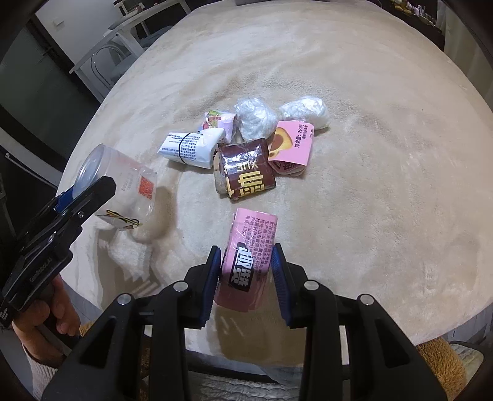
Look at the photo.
2.4 in: is the pink carton at pixel <247, 256> wider than that?
No
the brown wrapper at pixel <243, 166>, width
Close to 2.2 in.
So how far is the brown wrapper at pixel <243, 166> from the pink carton at pixel <247, 256>?
4.2 in
